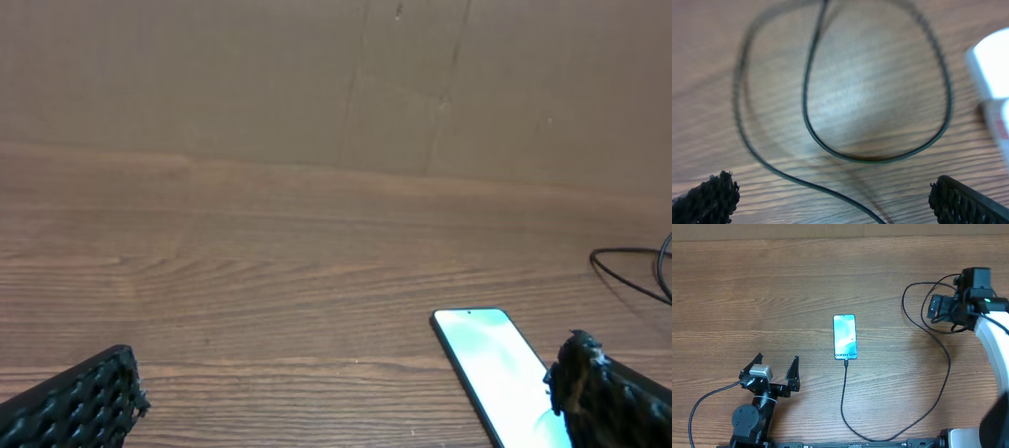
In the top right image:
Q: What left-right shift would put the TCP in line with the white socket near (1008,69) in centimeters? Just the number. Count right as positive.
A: +16
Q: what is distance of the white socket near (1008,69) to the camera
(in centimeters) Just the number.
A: 19
